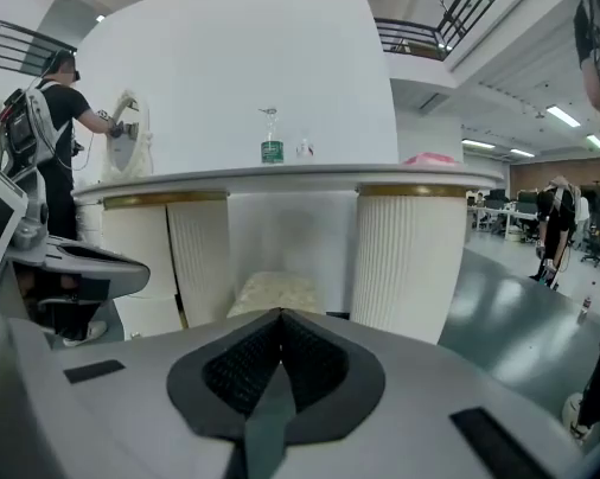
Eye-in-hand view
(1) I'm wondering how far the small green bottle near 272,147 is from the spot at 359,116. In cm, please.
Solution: 41.6
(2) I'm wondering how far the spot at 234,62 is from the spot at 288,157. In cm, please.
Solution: 54.7
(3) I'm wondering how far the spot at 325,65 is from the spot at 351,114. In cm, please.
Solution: 26.8
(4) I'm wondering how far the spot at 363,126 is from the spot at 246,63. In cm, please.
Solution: 60.3
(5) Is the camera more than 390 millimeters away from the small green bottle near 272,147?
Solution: yes
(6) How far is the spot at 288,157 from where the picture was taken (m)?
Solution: 0.655
